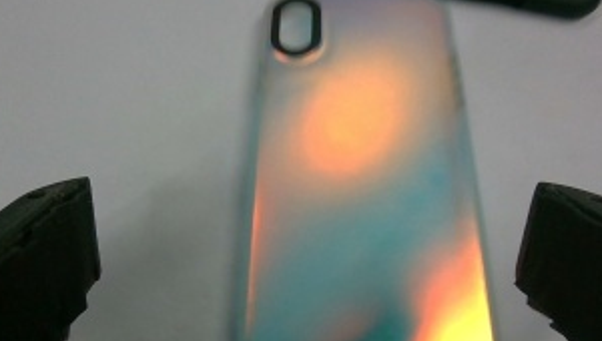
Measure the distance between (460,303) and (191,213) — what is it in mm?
93

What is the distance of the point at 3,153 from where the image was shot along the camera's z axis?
0.157 meters

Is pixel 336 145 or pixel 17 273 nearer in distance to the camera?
pixel 17 273

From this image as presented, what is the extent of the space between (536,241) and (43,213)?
3.62 inches

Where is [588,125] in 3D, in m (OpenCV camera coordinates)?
(0.105, -0.016, 0.169)

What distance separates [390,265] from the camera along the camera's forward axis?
0.144 m

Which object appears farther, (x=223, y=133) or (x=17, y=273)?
(x=223, y=133)

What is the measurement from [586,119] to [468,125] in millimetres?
44

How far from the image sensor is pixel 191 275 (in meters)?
0.140

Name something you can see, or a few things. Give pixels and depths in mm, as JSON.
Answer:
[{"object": "case", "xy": [364, 189], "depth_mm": 155}]

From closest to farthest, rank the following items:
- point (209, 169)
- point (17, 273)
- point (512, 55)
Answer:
1. point (17, 273)
2. point (209, 169)
3. point (512, 55)

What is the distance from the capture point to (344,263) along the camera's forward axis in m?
0.144

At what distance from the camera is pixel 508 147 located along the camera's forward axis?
6.45 inches

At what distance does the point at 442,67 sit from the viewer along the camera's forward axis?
0.586 feet

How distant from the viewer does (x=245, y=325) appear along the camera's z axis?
13.4 centimetres

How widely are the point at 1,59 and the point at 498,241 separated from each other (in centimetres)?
20.8

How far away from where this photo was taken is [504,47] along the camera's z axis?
0.184 metres

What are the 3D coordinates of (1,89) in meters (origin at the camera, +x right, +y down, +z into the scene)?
(-0.123, -0.033, 0.170)
